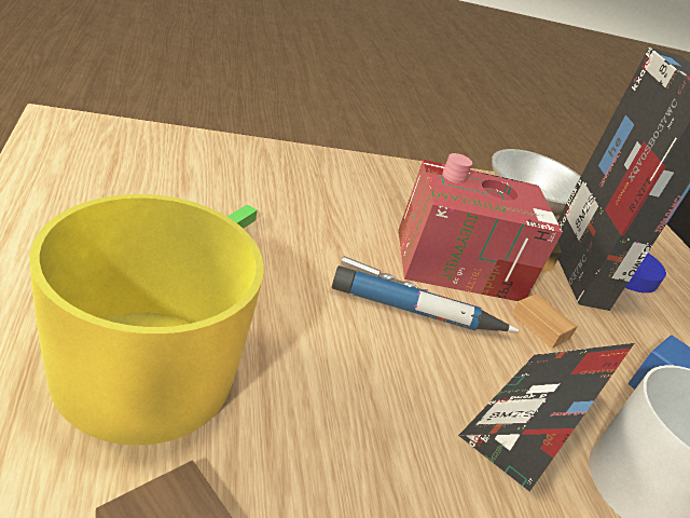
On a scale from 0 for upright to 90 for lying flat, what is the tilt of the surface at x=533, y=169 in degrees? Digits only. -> 42
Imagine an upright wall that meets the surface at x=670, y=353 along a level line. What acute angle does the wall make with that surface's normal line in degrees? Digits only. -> 0
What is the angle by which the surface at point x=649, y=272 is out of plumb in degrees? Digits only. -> 90
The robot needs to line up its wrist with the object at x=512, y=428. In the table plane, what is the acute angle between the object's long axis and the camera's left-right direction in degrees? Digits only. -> 50
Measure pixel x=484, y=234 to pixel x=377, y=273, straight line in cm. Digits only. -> 9
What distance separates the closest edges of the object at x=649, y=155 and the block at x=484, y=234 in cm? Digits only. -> 5
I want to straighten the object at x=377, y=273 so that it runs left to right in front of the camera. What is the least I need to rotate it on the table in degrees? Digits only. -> 18
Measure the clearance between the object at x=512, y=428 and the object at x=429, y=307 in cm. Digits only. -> 2
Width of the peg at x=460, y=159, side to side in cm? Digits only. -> 2
